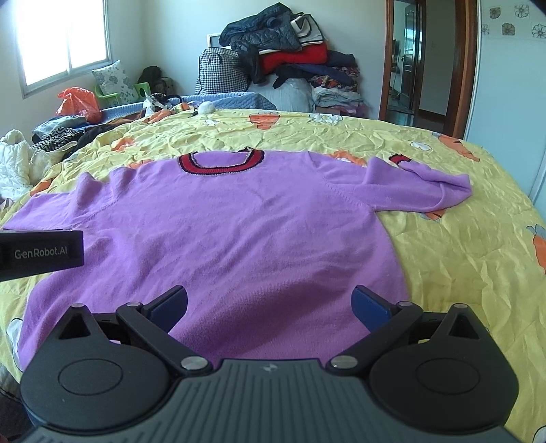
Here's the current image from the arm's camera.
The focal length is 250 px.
* **dist the yellow carrot-print bedspread at (460, 265) to the red collar at (221, 170):** 41 centimetres
* **d_depth(the spot at (216, 54), the spot at (338, 292)):** 135 centimetres
* **the spot at (338, 292)–the spot at (331, 219) distance:** 12 centimetres
* **distance camera to the red collar at (221, 170):** 45 centimetres
* **nearer the camera, the spot at (172, 425) or the yellow carrot-print bedspread at (460, 265):** the spot at (172, 425)
* **the spot at (231, 262) → the spot at (216, 54) length:** 194 centimetres
* **sensor-to-spot at (331, 219) distance:** 33 centimetres
* **farther object (the spot at (438, 223) | the spot at (285, 103)):** the spot at (285, 103)
